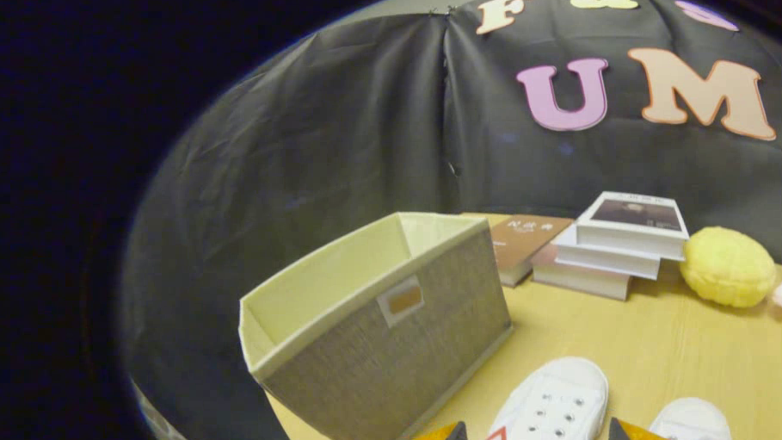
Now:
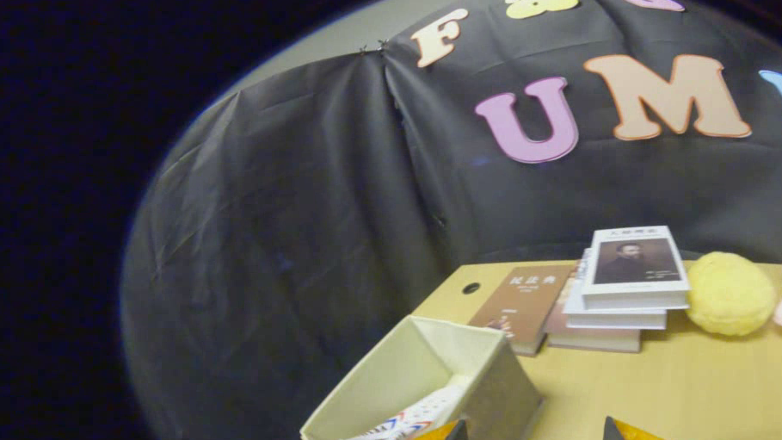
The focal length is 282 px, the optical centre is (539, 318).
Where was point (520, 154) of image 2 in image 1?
[548, 120]
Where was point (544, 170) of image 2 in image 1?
[566, 139]
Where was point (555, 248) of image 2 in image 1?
[560, 212]
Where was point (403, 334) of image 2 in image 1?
[385, 228]
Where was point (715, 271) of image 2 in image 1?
[716, 236]
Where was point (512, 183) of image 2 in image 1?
[532, 146]
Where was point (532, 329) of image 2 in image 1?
[518, 259]
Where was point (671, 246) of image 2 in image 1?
[676, 212]
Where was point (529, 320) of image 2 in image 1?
[516, 252]
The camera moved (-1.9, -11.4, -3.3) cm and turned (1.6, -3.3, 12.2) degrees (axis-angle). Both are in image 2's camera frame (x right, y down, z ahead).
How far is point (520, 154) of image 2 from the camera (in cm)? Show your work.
In image 1: (548, 120)
Lens distortion: too large to triangulate
Estimated depth ~ 73.3 cm
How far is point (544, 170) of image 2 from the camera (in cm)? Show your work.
In image 1: (566, 139)
Lens distortion: too large to triangulate
Estimated depth ~ 74.6 cm
